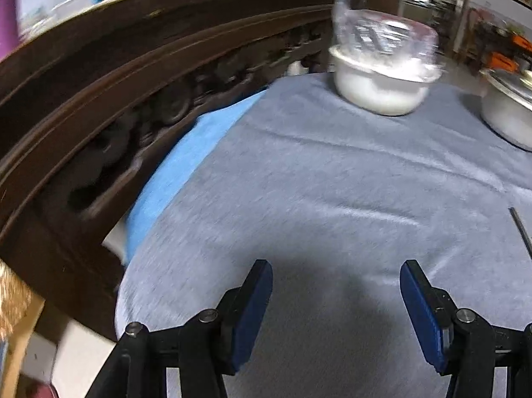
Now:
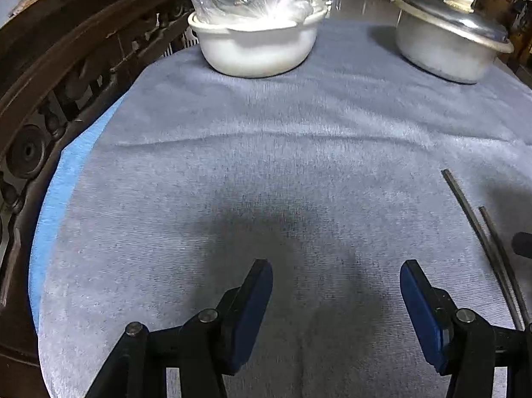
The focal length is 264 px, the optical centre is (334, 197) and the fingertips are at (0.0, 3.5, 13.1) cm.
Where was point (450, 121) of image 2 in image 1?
[516, 176]
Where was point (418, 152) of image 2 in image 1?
[494, 192]
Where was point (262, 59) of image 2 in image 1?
[388, 100]
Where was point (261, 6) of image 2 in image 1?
[397, 59]
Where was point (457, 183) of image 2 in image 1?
[519, 218]
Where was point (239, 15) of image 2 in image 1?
[378, 61]
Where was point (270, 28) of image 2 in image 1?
[403, 79]
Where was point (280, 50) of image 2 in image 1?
[403, 97]
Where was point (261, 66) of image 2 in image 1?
[385, 106]
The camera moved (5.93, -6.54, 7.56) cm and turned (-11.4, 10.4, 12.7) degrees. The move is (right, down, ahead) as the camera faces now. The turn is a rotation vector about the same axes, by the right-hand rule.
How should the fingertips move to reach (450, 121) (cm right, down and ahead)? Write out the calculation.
Same point in image 1: (516, 176)
Lens distortion: too large to triangulate
Depth by eye ≈ 30.0 cm
Right of the camera ≈ 14.7 cm
Down from the camera ≈ -9.7 cm
Offset = (right, down, depth) − fingertips = (14.7, -9.7, 30.0) − (0.0, 3.5, 13.1) = (14.7, -13.2, 16.9) cm
Would the fingertips close on that exact spot? no
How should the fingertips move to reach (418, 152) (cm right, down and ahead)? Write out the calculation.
Same point in image 1: (494, 192)
Lens distortion: too large to triangulate
Depth by eye ≈ 25.6 cm
Right of the camera ≈ 8.6 cm
Down from the camera ≈ -4.6 cm
Offset = (right, down, depth) − fingertips = (8.6, -4.6, 25.6) − (0.0, 3.5, 13.1) = (8.6, -8.1, 12.5) cm
Would the fingertips close on that exact spot? no
